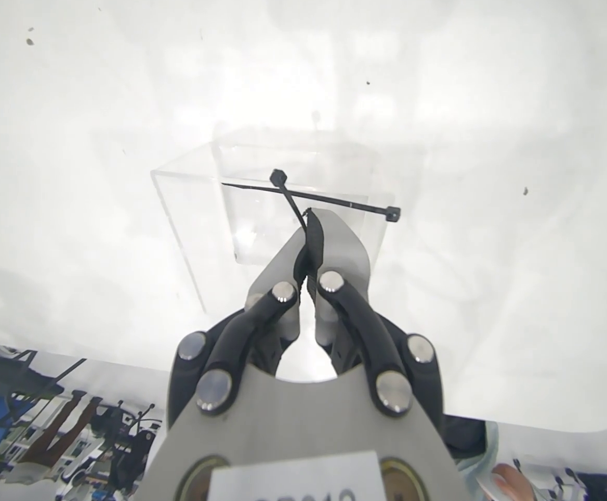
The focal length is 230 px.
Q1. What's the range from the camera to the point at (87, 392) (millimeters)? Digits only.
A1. 3104

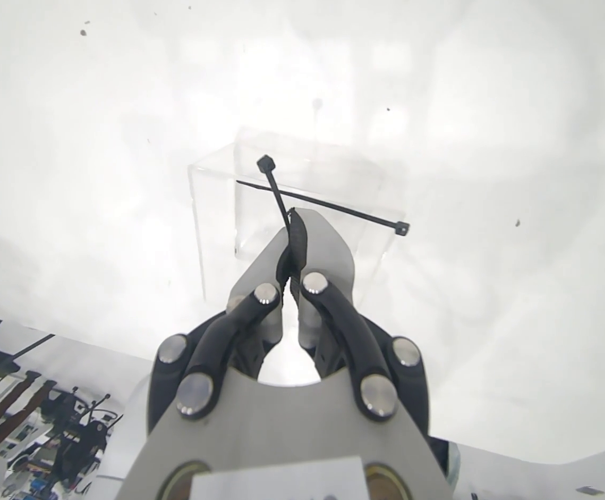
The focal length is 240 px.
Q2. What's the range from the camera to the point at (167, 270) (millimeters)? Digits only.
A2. 225

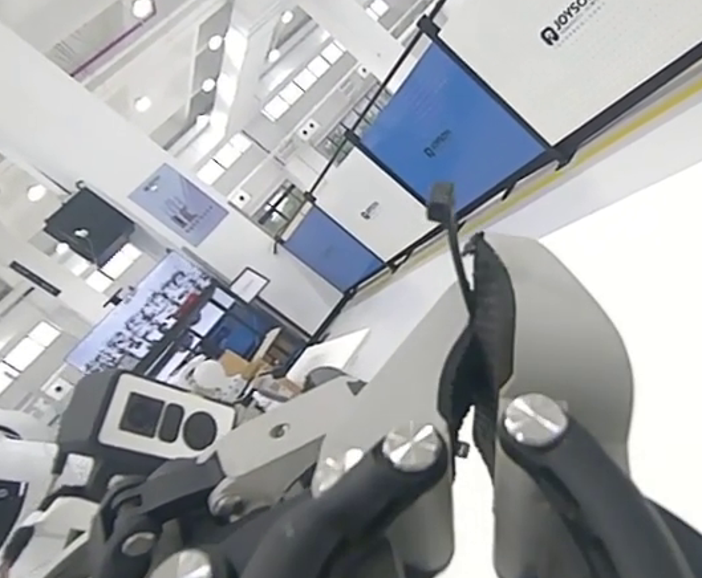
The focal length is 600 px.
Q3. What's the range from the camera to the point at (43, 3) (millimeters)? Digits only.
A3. 5102

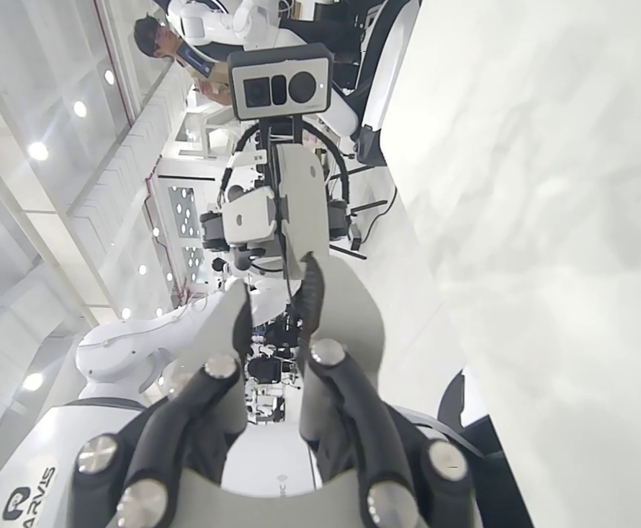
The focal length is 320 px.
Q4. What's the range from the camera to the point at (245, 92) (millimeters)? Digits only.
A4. 207

